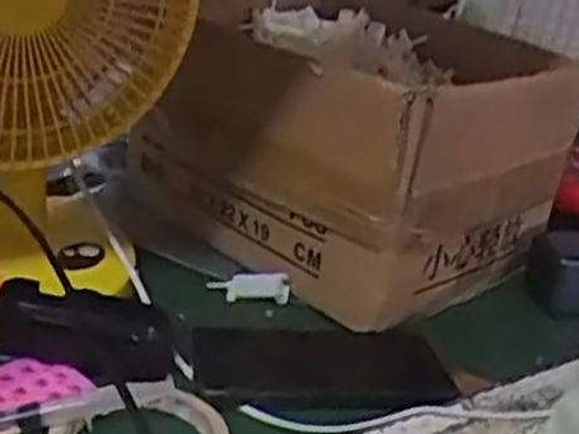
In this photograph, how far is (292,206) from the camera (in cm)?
66.0

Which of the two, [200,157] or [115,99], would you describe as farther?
[200,157]

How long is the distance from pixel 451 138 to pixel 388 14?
79.4 cm

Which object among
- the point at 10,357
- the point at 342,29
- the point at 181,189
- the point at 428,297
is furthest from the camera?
the point at 342,29

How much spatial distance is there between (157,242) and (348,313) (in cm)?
16.4

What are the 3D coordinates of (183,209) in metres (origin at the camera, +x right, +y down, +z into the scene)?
(-0.083, -0.006, 0.726)

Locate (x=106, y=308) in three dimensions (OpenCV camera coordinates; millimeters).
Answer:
(-117, 59, 594)

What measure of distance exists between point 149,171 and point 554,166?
328 mm

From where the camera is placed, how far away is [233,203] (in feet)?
2.331

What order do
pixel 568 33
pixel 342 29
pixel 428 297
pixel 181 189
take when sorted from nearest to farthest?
pixel 428 297
pixel 181 189
pixel 342 29
pixel 568 33

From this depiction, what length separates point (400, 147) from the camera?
59.4cm

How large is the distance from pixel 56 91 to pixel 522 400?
0.352 m

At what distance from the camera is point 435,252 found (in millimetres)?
658

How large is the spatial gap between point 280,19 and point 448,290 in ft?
0.993

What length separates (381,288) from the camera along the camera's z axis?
0.632 meters

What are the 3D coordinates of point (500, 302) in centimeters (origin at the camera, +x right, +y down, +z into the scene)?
(17.5, 7.1, 77.3)

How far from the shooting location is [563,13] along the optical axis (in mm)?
1216

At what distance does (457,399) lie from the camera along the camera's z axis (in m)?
0.575

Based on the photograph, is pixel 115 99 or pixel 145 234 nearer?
pixel 115 99

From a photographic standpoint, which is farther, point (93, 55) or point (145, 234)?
point (145, 234)

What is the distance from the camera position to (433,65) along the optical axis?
0.820 meters

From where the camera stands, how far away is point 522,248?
75.7 centimetres

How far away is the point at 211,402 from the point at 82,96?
0.724 ft
